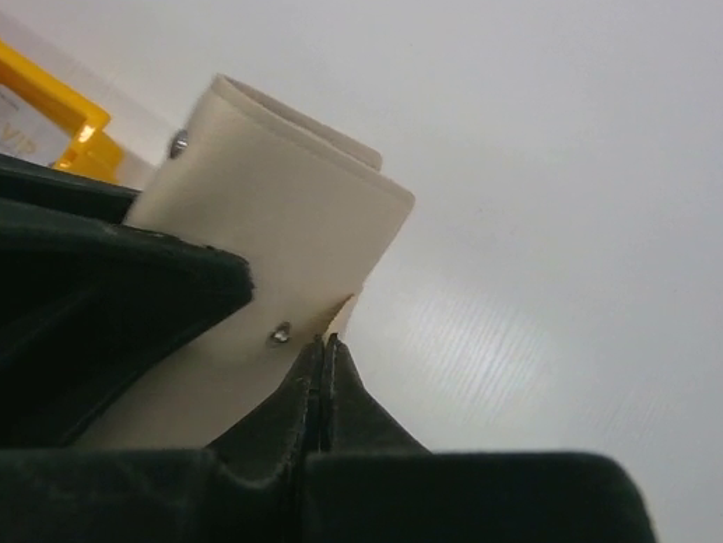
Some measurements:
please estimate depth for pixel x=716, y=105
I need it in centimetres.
47.7 cm

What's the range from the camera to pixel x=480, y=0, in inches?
18.1 in

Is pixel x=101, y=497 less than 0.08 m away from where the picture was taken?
yes

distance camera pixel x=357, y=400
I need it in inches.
4.0 in

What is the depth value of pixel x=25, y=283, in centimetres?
9.0 cm

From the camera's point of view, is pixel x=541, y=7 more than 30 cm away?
yes

